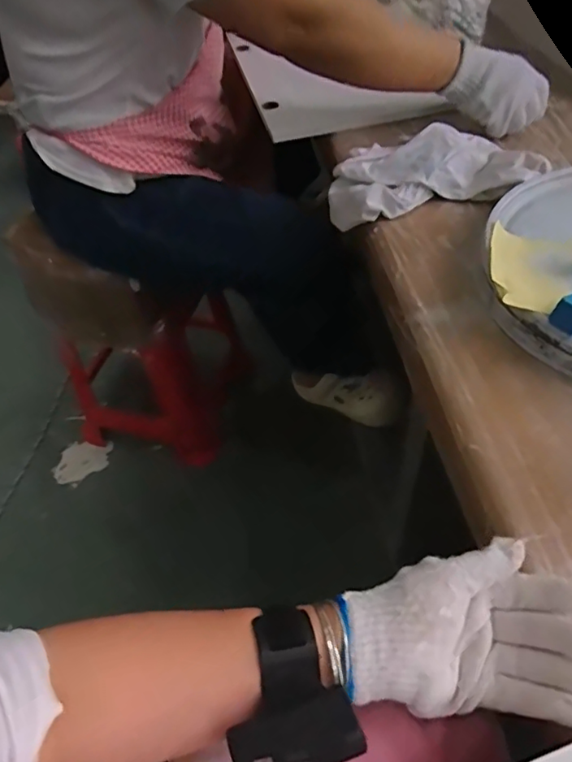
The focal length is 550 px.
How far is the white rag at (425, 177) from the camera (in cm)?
64.2
